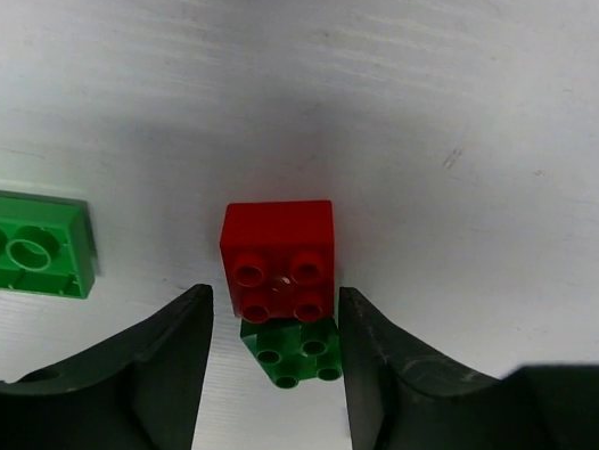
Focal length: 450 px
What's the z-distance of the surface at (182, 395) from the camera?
10.8cm
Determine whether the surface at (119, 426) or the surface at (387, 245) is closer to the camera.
the surface at (119, 426)
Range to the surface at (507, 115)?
11.8cm
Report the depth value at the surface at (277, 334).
14.1cm
